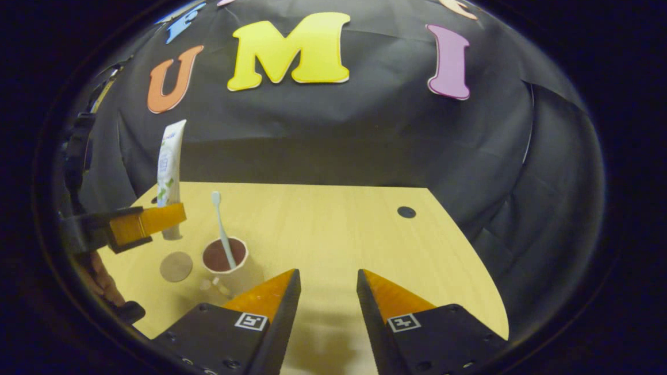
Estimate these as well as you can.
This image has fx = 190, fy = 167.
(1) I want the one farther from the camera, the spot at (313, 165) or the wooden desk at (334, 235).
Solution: The spot at (313, 165)
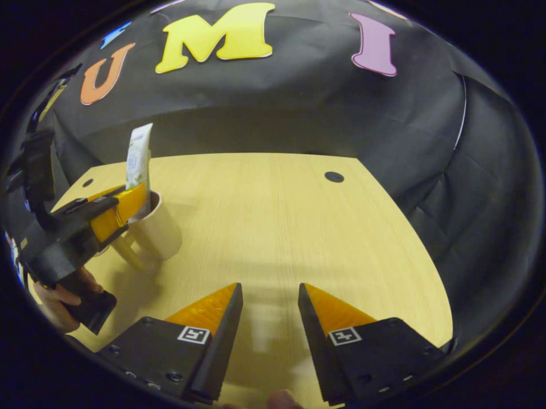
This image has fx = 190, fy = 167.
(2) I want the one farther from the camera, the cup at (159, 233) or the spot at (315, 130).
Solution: The spot at (315, 130)
